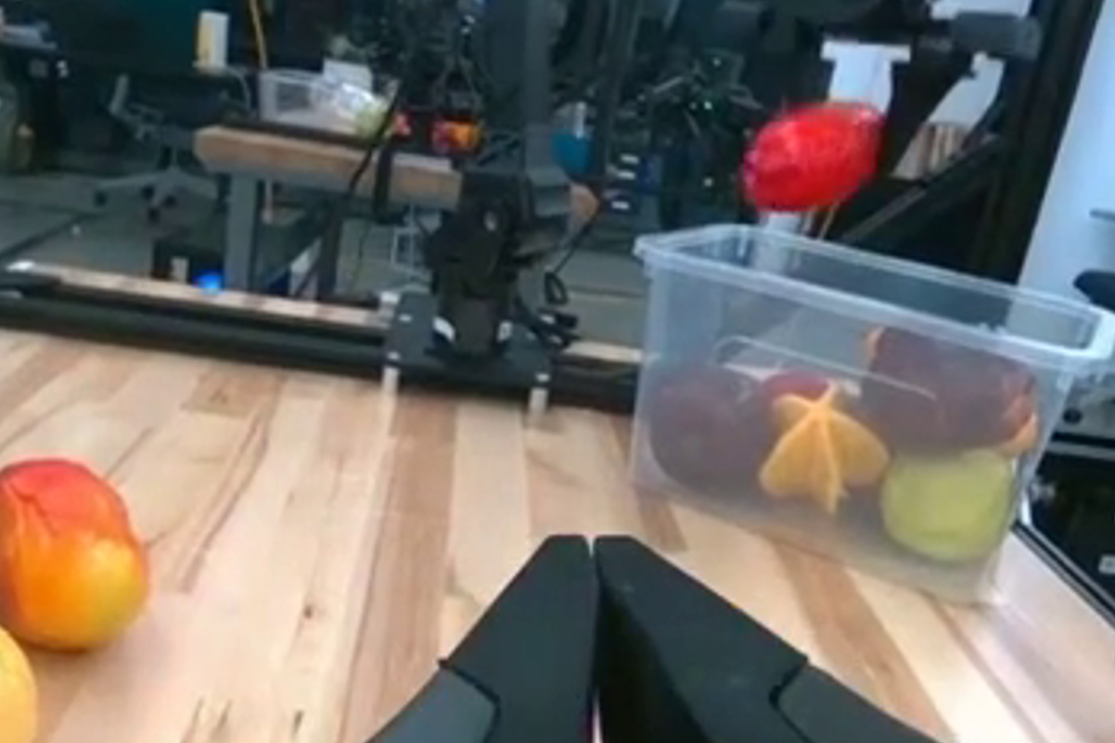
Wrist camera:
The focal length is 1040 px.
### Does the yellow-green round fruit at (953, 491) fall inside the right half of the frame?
Yes.

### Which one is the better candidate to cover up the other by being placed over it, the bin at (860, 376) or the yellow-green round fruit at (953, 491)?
The bin.

